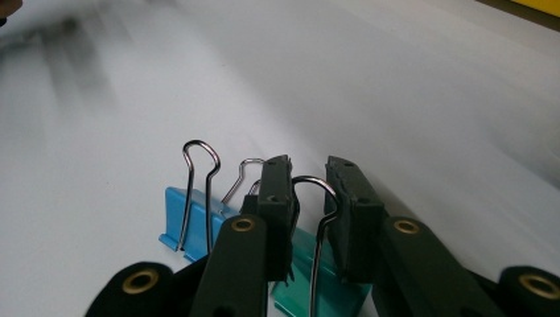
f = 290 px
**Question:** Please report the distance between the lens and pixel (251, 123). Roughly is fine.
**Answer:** 16 centimeters

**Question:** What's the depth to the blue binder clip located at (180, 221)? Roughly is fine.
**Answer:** 12 centimeters

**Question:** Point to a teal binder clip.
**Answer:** (322, 291)

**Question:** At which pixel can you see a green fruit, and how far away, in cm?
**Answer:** not found

